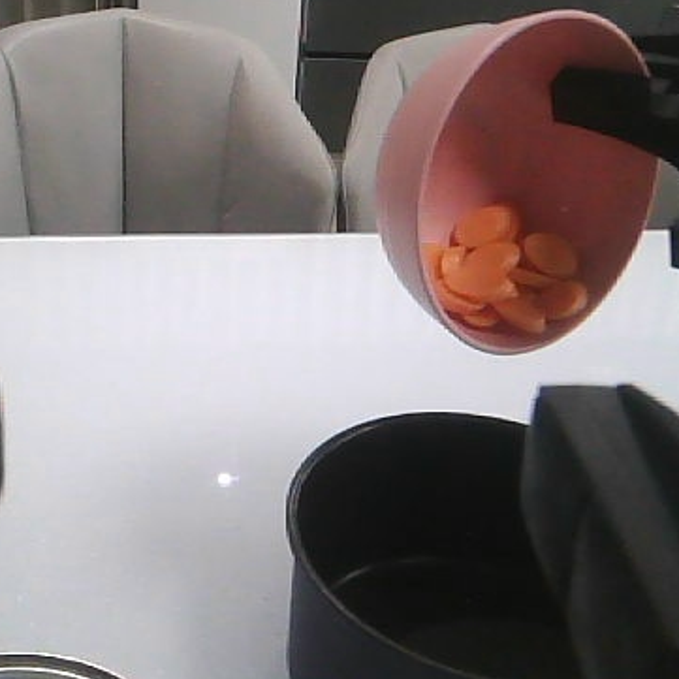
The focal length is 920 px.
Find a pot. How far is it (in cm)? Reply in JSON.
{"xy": [424, 604], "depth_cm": 45.9}
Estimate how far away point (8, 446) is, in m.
0.57
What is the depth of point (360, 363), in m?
0.69
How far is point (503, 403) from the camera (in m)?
0.65
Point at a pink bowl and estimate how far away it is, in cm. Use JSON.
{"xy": [473, 138], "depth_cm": 38.7}
